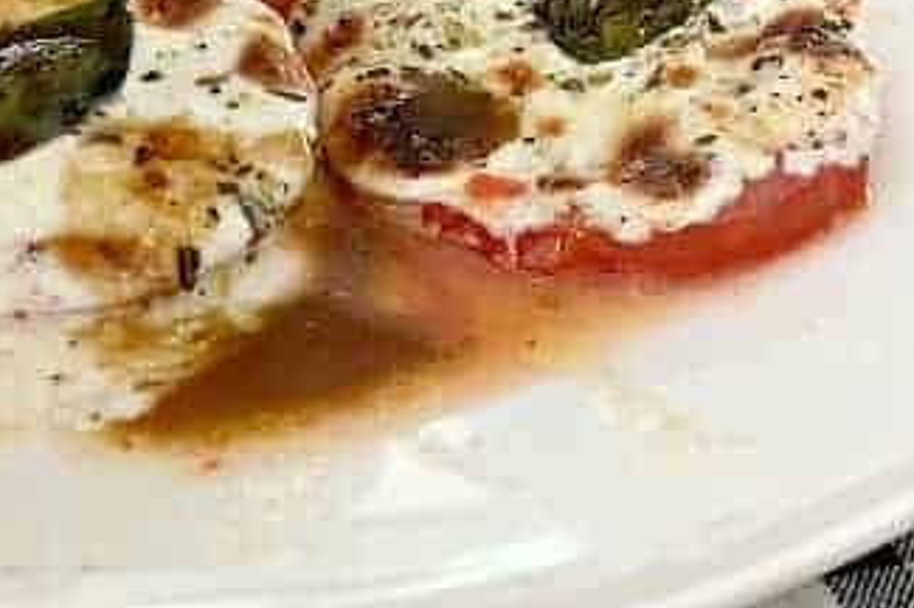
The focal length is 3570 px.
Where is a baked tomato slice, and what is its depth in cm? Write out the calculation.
Location: (687, 249)
Endpoints: (428, 226), (867, 198)
Size in the image = √((867 − 428)² + (226 − 198)²) = 440 px
Physical size ≈ 5.0 cm
Distance from the camera = focal length × physical size ÷ size in the image = 3570 × 5.0 ÷ 440 = 40.6 cm
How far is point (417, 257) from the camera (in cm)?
41.4
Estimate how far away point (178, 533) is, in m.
0.37
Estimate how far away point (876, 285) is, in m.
0.39
